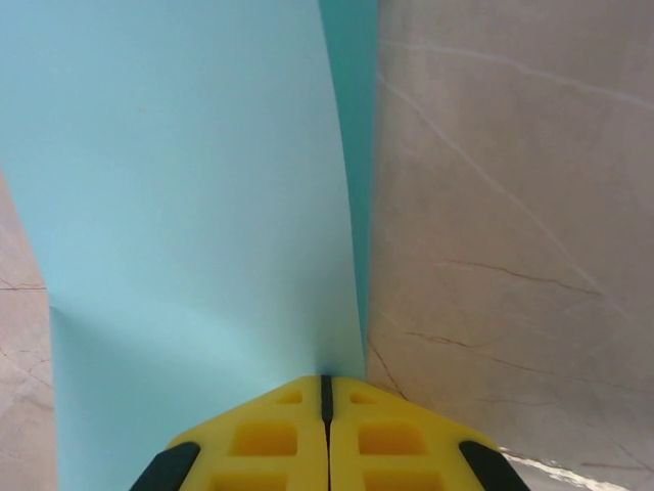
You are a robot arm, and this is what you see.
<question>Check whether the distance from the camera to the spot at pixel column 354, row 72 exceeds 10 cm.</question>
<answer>no</answer>
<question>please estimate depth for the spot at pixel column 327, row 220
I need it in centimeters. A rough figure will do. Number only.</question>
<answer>7</answer>
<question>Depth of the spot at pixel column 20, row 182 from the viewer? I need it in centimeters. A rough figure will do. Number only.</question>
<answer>10</answer>
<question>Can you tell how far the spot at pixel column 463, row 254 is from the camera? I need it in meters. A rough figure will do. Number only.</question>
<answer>0.07</answer>
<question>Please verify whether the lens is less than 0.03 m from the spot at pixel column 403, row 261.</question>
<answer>no</answer>
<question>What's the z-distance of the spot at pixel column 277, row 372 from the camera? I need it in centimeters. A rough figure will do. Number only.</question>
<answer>9</answer>
